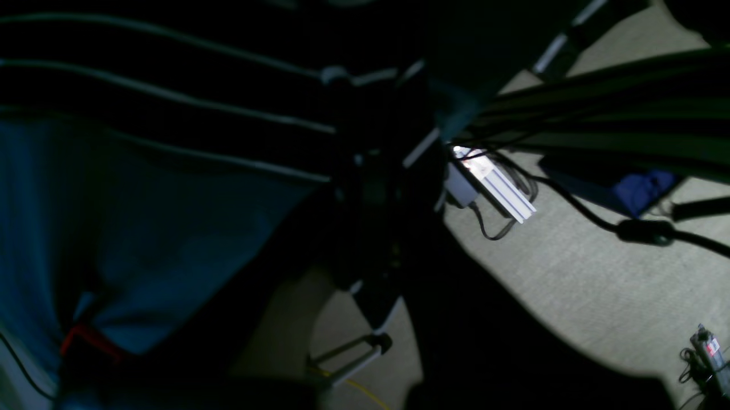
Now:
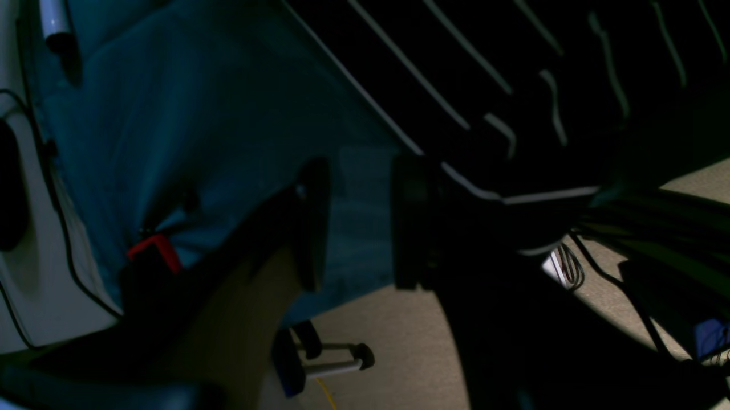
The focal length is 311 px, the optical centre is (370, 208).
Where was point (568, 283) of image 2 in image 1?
[525, 196]
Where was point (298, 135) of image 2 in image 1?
[163, 173]
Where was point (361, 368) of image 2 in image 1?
[382, 352]
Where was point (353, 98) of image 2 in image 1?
[197, 118]
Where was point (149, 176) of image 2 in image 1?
[41, 272]
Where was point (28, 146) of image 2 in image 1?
out of view
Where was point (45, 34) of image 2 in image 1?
out of view
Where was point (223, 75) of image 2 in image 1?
[63, 146]
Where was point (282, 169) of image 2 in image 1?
[164, 212]
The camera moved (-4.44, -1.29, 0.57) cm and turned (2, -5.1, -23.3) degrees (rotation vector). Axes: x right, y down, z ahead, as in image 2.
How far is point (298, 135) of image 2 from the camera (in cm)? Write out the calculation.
Same point in image 1: (163, 173)
Lens distortion: small
Without the rotation = (163, 173) rotated by (-2, 5.1, 23.3) degrees = (228, 116)
Disparity in x = 228 - 298 = -70 px
Pixels from centre = 228 - 370 = -142 px
Depth = (focal length * move right - pixels from centre * move ahead) / disparity = (311 * (-4.44) - (-142) * 0.57) / (-70) = (-1380.84 - (-80.94)) / (-70) = -1299.9 / (-70) = 18.6 cm
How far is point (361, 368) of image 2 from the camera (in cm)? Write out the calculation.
Same point in image 1: (382, 352)
Lens distortion: small
Without the rotation = (382, 352) rotated by (-2, 5.1, 23.3) degrees = (348, 363)
Disparity in x = 348 - 361 = -13 px
Pixels from centre = 348 - 370 = -22 px
Depth = (focal length * move right - pixels from centre * move ahead) / disparity = (311 * (-4.44) - (-22) * 0.57) / (-13) = (-1380.84 - (-12.54)) / (-13) = -1368.3 / (-13) = 105.3 cm
